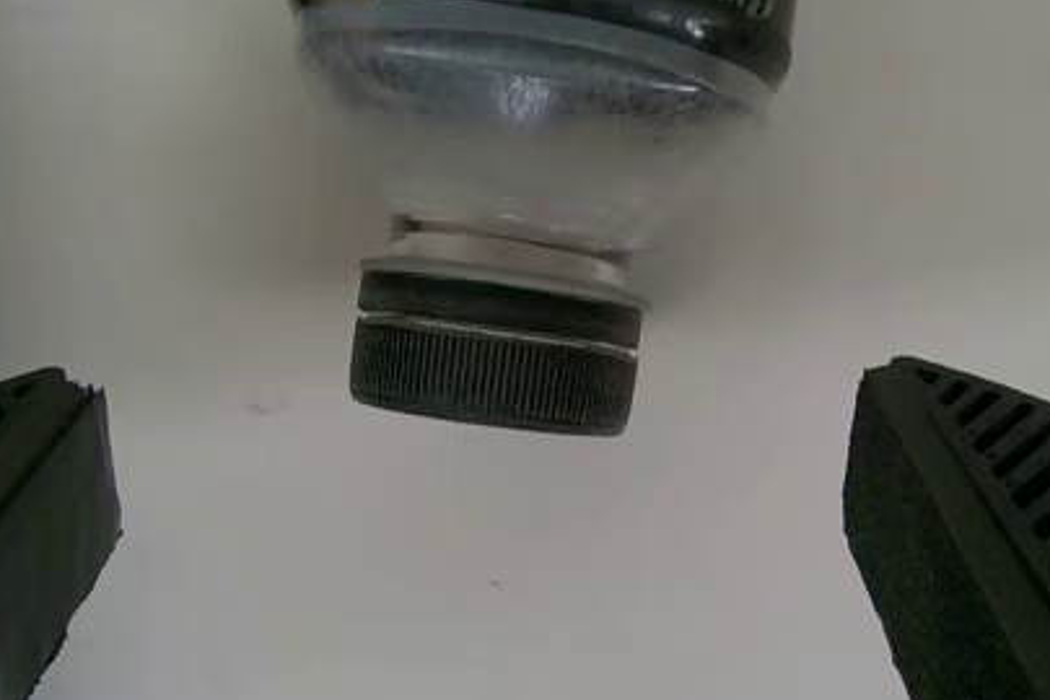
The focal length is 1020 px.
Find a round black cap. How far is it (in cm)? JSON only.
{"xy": [455, 348], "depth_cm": 12.9}
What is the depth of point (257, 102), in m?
0.18
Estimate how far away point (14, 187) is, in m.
0.18
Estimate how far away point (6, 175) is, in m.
0.18
